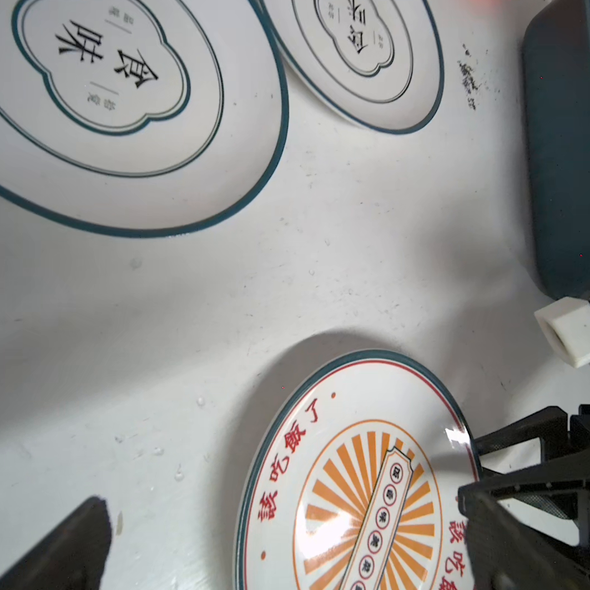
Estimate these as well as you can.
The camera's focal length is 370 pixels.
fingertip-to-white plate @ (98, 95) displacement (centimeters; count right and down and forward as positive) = (-9.0, -8.9, +14.6)
